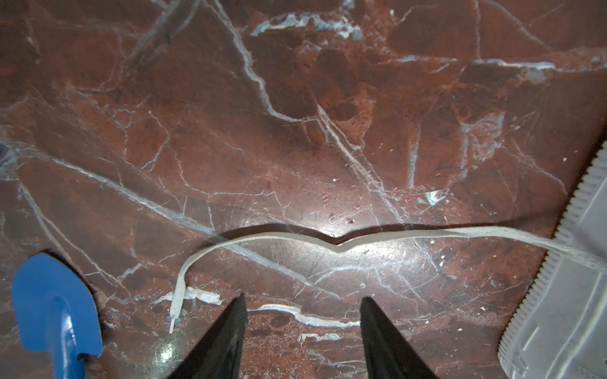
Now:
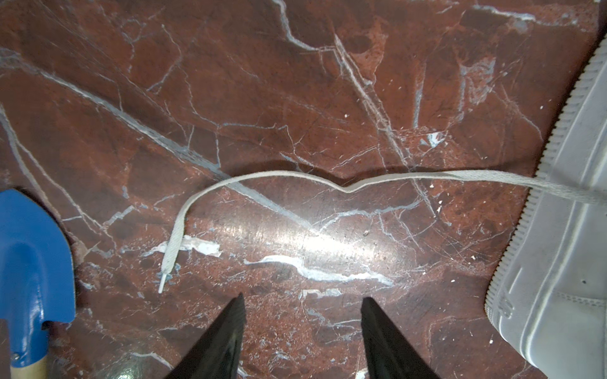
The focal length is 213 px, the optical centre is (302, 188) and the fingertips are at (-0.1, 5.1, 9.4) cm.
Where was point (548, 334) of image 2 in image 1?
out of view
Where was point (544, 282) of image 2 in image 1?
[562, 350]
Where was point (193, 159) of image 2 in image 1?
[189, 224]
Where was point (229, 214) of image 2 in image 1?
[226, 270]
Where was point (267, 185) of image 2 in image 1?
[260, 244]
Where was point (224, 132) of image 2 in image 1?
[215, 200]
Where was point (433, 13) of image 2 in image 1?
[427, 72]
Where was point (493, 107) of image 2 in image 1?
[503, 163]
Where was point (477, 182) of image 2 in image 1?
[485, 237]
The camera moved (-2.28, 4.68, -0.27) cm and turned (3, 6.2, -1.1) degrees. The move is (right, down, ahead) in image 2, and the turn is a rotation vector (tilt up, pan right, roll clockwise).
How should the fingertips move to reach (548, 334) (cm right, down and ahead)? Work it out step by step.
Same point in image 1: out of view, so can't triangulate
Estimated depth ≈ 15.3 cm
Right of the camera ≈ 17.8 cm
Down from the camera ≈ 9.9 cm
From the fingertips = (right, down, depth) − fingertips = (17.8, 9.9, 15.3) − (-0.1, 5.1, 9.4) = (17.9, 4.8, 5.9) cm
Would closing now pinch that exact spot? no
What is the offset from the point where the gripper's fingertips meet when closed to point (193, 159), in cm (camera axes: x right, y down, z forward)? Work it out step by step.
Same point in image 1: (189, 224)
Lens distortion: small
Without the rotation = (189, 224) rotated by (-3, -6.2, 1.1) degrees = (155, 236)
Disparity in y = 236 − 159 = 77 px
Pixels from centre = 236 − 188 = 48 px
Depth = (focal length × move down − pixels from centre × move ahead) / disparity = (213 × 4.68 − 48 × (-0.27)) / 77 = (996.84 − (-12.96)) / 77 = 1009.8 / 77 = 13.1 cm
Right of the camera = (x − centre x) × depth / focal length = (193 − 302) × 13.1 / 213 = -6.7 cm
Down from the camera = (y − centre y) × depth / focal length = (159 − 188) × 13.1 / 213 = -1.8 cm
From the fingertips = (right, down, depth) − fingertips = (-6.7, -1.8, 13.1) − (-0.1, 5.1, 9.4) = (-6.6, -6.9, 3.7) cm
Would closing now pinch that exact spot? no
